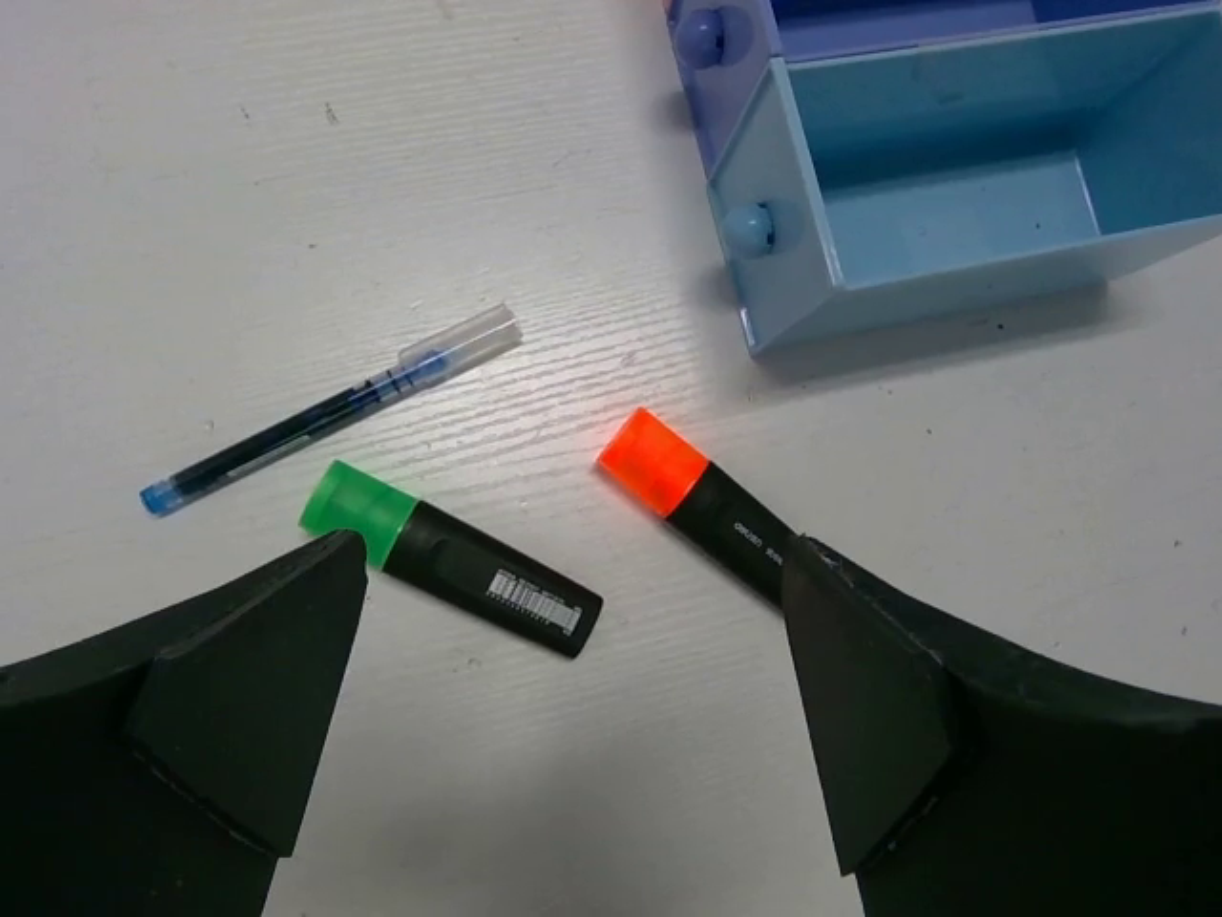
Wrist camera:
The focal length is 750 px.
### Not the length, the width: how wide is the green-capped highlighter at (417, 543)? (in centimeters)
about 2.5cm

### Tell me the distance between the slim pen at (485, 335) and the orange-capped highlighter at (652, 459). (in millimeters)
about 76mm

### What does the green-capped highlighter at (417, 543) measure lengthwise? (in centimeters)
about 10.4cm

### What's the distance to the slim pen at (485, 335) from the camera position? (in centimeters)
about 27.5cm

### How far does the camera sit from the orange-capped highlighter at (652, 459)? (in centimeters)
about 26.3cm

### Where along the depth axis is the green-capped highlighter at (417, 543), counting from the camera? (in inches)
about 9.8in

